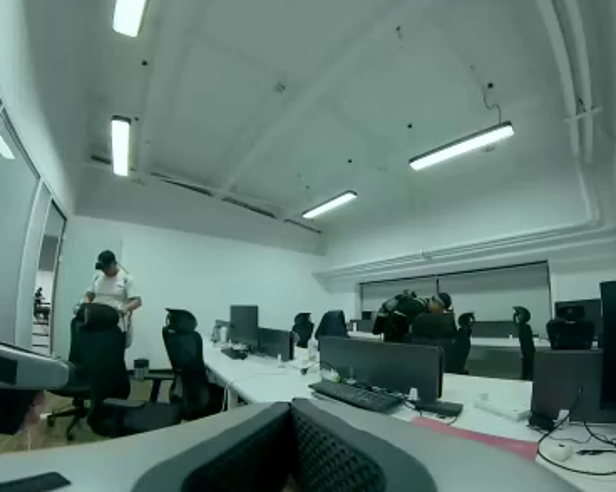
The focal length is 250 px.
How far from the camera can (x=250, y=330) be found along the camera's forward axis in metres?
2.172

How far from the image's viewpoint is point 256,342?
2.045 m

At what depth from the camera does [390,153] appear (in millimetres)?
3579

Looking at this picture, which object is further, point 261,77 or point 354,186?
point 354,186

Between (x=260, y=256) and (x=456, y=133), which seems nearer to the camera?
(x=456, y=133)

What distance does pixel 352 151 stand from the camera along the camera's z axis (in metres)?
3.635

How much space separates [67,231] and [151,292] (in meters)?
1.638

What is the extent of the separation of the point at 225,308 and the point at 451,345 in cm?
369.3

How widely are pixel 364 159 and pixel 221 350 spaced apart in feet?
10.798

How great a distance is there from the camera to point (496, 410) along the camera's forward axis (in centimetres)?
73.2

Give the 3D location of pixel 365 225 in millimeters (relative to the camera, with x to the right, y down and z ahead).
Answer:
(1194, -442, 5198)

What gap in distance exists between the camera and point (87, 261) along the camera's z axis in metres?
3.049

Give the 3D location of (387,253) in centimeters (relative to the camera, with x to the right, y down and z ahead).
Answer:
(149.9, 12.8, 467.0)

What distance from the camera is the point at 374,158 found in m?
3.730

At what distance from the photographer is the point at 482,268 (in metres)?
3.505

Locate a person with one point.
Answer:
[109,288]

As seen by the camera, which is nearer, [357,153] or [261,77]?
[261,77]

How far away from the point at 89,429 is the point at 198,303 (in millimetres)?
2640
